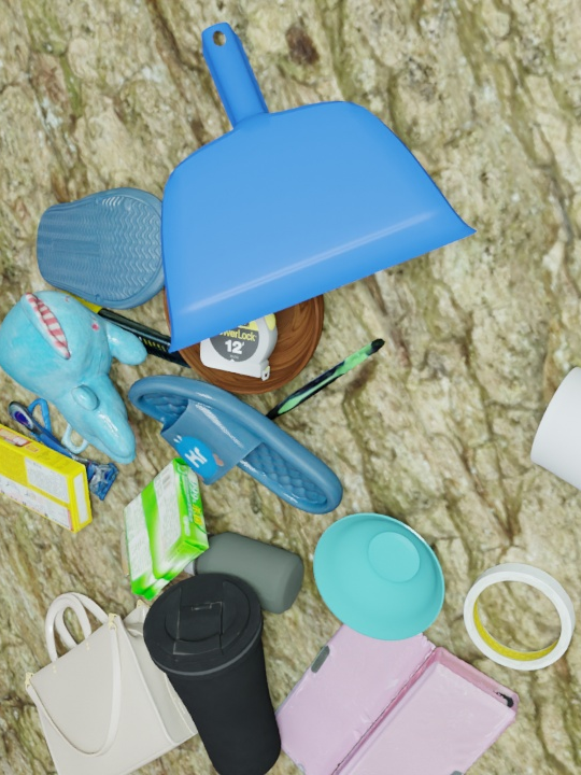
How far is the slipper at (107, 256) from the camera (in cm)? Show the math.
Opposite edges: (36, 249), (162, 249)
Actual size parallel to the image plane ≈ 11.3 cm
Size in the image = 162 - 36 = 126 px
Focal length ≈ 990 px
Distance = focal length × actual size / size in the image = 990 × 11.3 / 126 = 88.8 cm
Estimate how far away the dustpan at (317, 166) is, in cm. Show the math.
Opposite edges: (222, 22), (222, 332)
Actual size parallel to the image plane ≈ 24.3 cm
Size in the image = 332 - 22 = 310 px
Distance = focal length × actual size / size in the image = 990 × 24.3 / 310 = 77.6 cm
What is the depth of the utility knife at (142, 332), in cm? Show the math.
Opposite edges: (74, 295), (188, 366)
Actual size parallel to the image plane ≈ 12.8 cm
Size in the image = √((188 - 74)² + (366 - 295)²) = 134 px
Distance = focal length × actual size / size in the image = 990 × 12.8 / 134 = 94.6 cm
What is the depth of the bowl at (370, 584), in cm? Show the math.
Opposite edges: (313, 576), (444, 577)
Actual size parallel to the image plane ≈ 11.7 cm
Size in the image = √((444 - 313)² + (577 - 576)²) = 131 px
Distance = focal length × actual size / size in the image = 990 × 11.7 / 131 = 88.4 cm
